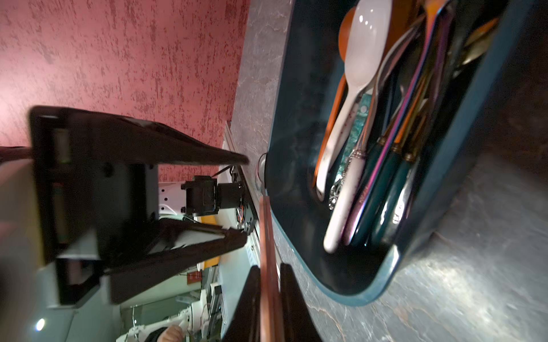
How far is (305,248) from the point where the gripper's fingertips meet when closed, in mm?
89

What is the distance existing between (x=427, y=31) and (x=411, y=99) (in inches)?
1.34

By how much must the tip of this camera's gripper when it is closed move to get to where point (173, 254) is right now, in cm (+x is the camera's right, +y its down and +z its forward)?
(-5.9, -0.1, 2.0)

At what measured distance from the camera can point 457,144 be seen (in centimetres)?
7.5

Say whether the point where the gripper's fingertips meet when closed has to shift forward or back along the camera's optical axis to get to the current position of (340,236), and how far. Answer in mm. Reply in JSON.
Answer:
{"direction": "forward", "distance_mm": 66}

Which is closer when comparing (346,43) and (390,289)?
(390,289)

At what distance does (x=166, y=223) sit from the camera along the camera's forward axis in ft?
0.505

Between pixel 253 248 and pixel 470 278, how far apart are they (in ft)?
1.234

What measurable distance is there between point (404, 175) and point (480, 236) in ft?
0.165

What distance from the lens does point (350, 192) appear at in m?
0.154

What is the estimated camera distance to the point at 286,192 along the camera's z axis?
0.237 metres

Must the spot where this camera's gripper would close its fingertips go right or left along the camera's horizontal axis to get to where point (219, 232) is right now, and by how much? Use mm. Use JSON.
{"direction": "left", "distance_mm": 39}

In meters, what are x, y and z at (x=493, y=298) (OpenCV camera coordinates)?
(0.129, 0.071, 0.111)

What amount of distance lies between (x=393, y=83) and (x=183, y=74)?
1.962 ft

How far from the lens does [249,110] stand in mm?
491

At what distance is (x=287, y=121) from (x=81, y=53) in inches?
23.48

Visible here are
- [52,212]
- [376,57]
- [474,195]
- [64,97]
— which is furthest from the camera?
[64,97]

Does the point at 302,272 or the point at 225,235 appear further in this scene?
the point at 302,272

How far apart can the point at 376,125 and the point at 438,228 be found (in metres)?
0.082

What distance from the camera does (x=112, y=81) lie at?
1.756ft

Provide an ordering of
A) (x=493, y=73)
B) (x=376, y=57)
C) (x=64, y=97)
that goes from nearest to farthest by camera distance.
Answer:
(x=493, y=73), (x=376, y=57), (x=64, y=97)

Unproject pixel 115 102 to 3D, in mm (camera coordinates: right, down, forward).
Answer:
(-457, -179, 566)

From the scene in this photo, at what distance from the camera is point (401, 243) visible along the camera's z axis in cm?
9.3

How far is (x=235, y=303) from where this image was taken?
586 mm

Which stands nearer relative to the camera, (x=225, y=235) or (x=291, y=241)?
(x=225, y=235)

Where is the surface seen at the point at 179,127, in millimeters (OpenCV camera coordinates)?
(-319, -129, 675)

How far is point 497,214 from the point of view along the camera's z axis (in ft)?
0.360
